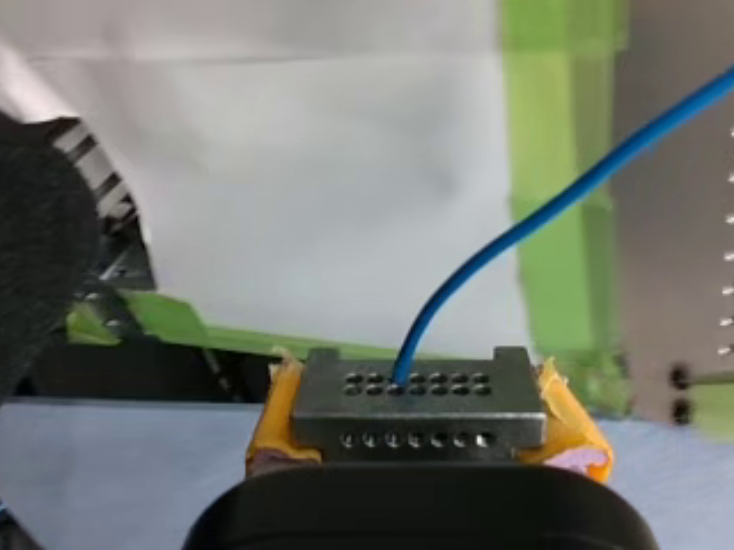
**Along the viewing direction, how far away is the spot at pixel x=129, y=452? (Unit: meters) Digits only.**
0.509

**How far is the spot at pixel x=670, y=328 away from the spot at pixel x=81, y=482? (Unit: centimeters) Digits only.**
45.5

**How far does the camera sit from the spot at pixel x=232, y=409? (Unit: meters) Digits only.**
0.452

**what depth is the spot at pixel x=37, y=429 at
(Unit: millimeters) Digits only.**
518

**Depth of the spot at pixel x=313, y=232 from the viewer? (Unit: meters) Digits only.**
0.377

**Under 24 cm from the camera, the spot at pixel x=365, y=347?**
no

